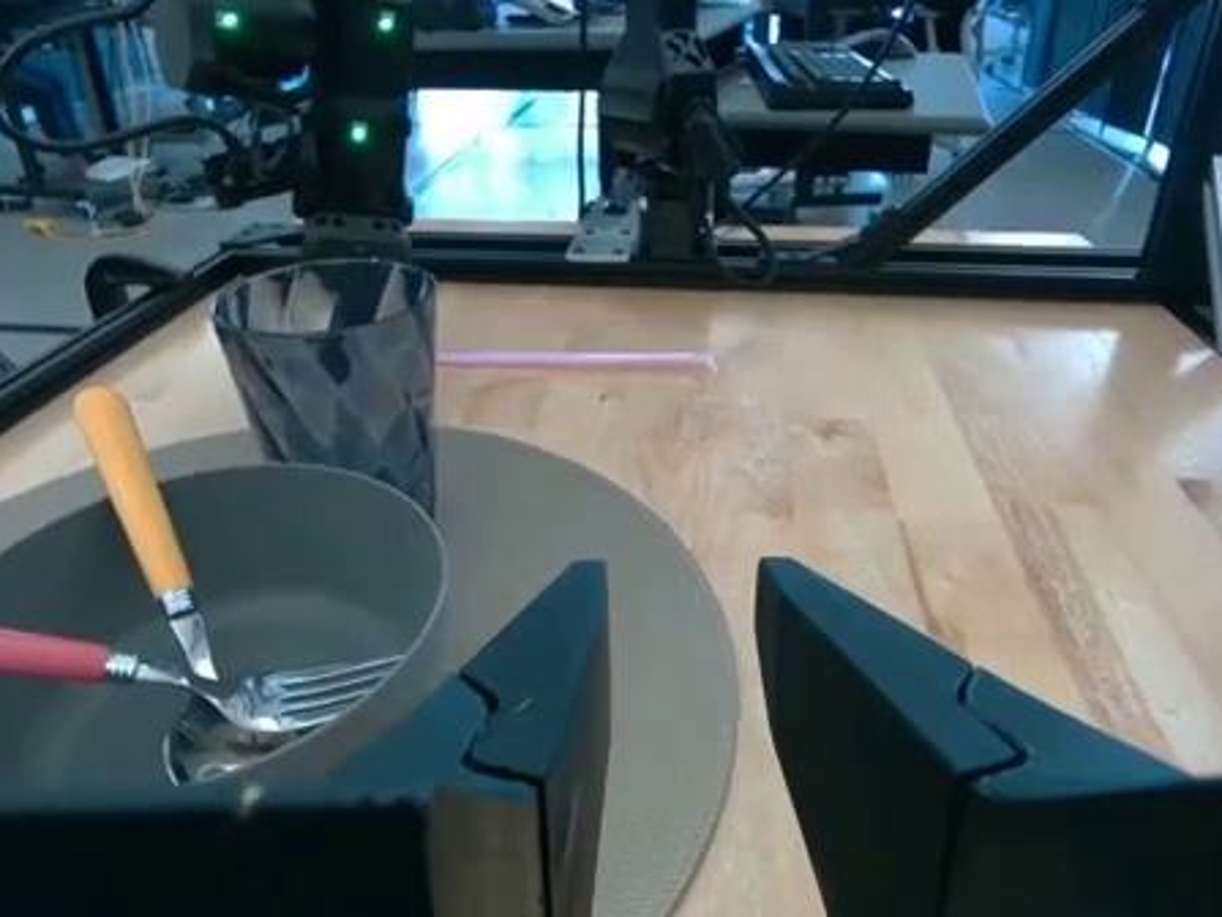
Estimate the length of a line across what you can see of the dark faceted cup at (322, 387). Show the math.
True size ≈ 7.9 cm
Endpoints: (238, 387), (432, 387)
Size in the image = 432 - 238 = 194 px
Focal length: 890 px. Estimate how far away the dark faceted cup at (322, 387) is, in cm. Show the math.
Distance = focal length · true size / size in the image = 890 · 7.9 / 194 = 36.2 cm
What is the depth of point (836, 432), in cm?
51.6
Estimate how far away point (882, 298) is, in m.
0.711
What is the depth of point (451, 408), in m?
0.548
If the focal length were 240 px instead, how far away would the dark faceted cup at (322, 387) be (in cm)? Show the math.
Distance = focal length · true size / size in the image = 240 · 7.9 / 194 = 9.8 cm
